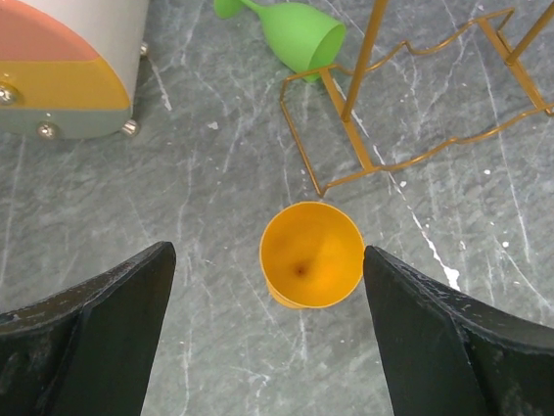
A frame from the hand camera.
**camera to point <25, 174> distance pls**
49.2 centimetres

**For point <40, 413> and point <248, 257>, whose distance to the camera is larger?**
Point <248, 257>

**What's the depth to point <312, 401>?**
42.1 centimetres

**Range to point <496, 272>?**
46.0 centimetres

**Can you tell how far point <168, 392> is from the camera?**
42.3 centimetres

